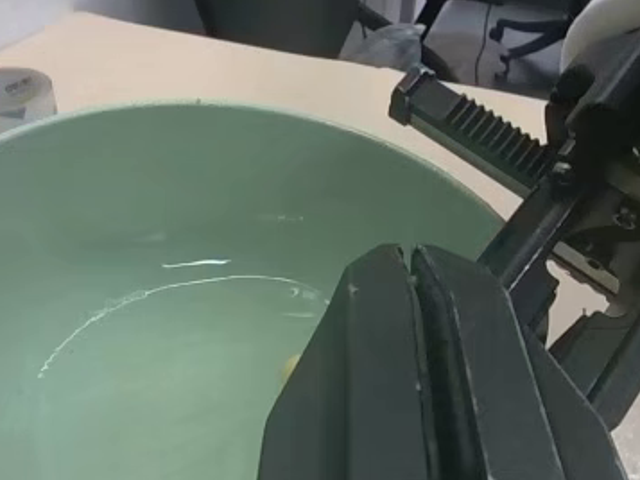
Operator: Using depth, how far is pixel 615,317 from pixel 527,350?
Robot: Roughly 60 mm
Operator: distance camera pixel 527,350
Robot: Roughly 69 mm
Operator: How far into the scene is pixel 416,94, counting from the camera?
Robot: Roughly 169 mm
